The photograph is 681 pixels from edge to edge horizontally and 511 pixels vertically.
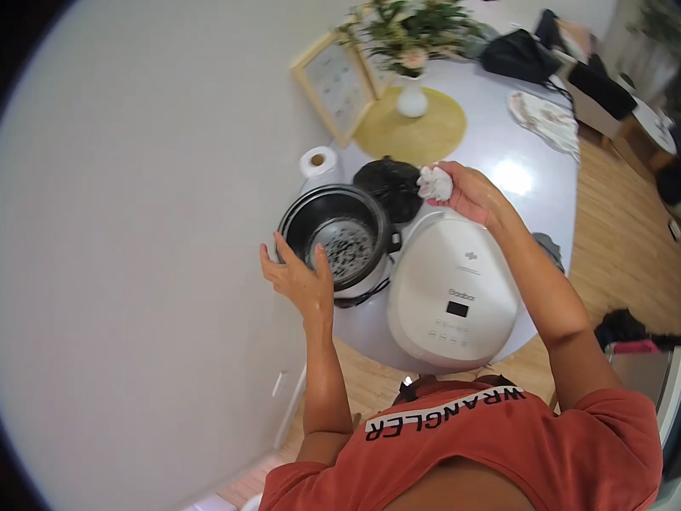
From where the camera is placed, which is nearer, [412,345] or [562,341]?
[562,341]

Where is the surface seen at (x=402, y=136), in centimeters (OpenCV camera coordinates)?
(18.0, -36.6, 72.7)

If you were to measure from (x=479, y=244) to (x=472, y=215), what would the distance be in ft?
0.276

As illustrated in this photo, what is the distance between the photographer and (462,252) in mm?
393

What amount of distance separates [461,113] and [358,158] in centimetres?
37.6

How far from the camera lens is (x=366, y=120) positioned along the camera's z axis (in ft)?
2.588

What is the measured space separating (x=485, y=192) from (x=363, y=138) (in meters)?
0.553

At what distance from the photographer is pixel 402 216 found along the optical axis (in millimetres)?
603

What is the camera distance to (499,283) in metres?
0.364

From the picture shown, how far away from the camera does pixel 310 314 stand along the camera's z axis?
0.355 metres

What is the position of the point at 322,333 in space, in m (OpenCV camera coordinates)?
(-0.026, 0.107, 0.351)

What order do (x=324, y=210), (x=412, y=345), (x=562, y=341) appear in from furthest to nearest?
(x=324, y=210), (x=412, y=345), (x=562, y=341)

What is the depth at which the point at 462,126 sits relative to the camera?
685mm

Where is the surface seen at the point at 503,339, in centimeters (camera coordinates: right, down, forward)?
(25.7, 13.3, 34.3)

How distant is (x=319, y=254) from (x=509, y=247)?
0.899 feet

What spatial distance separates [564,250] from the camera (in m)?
0.482

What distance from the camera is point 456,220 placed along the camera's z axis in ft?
1.375

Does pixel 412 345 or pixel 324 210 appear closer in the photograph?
pixel 412 345

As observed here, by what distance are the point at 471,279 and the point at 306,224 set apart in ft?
1.271

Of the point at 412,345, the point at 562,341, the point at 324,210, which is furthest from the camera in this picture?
the point at 324,210

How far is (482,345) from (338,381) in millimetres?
233

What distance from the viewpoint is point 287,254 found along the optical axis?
0.377 metres
